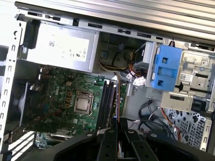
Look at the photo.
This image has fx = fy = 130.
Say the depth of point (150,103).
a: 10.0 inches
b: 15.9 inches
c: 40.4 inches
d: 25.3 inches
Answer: b: 15.9 inches
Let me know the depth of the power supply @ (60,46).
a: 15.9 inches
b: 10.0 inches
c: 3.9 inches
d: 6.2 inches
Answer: b: 10.0 inches
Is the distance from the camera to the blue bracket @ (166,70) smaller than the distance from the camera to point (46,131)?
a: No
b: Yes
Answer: b: Yes
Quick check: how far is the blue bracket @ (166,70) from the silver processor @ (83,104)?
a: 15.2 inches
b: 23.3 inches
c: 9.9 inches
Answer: c: 9.9 inches
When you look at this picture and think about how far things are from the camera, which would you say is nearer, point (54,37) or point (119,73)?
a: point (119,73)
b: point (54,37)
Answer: b: point (54,37)
